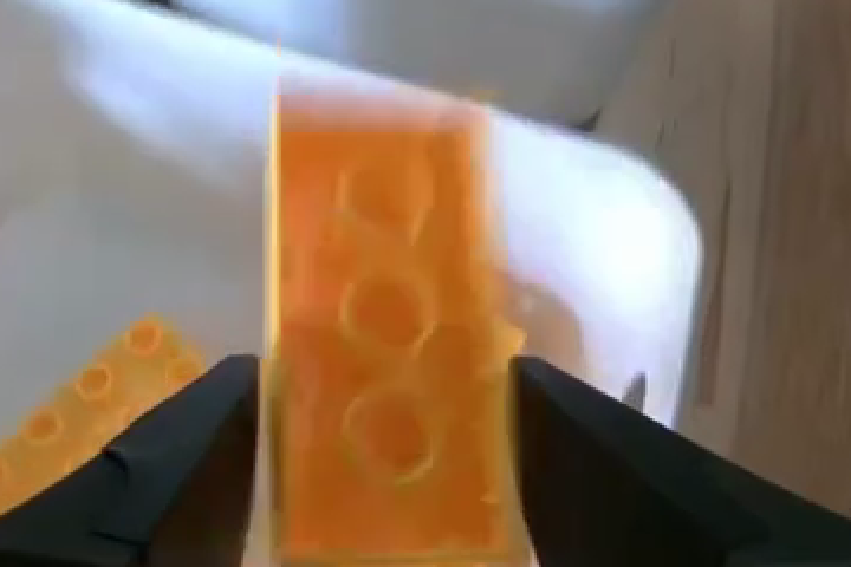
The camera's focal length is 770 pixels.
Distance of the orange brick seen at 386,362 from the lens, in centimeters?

10.3 cm

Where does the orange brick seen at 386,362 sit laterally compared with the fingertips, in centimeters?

0.2 cm left

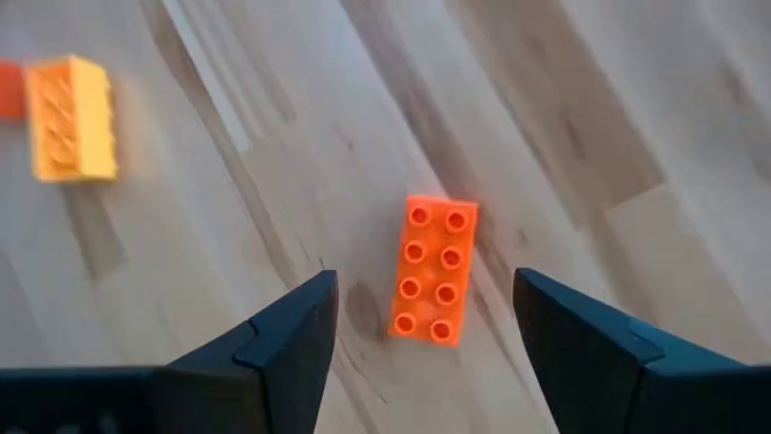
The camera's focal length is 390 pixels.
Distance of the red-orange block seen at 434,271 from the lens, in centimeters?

17.2 cm

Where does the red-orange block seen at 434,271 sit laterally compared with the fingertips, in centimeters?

0.7 cm right

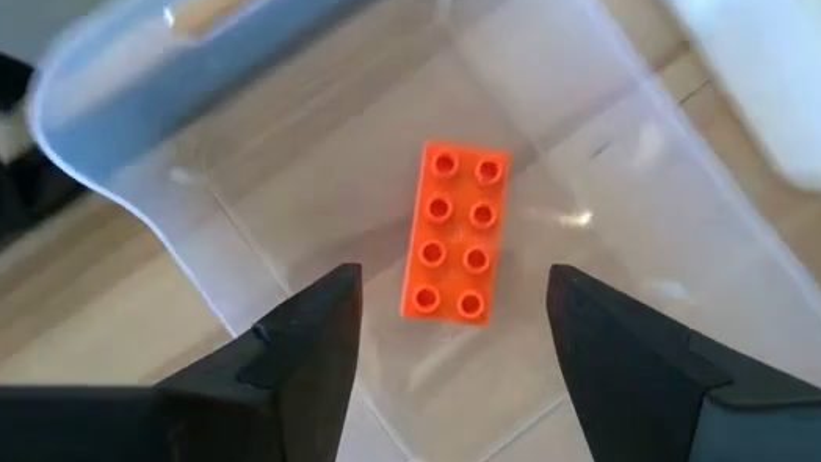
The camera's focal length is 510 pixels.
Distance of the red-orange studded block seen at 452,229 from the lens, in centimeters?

18.1 cm

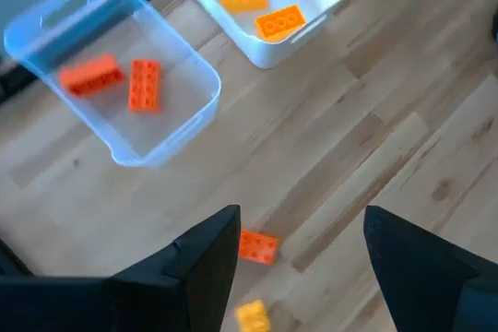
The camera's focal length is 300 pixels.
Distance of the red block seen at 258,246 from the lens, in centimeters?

35.4 cm

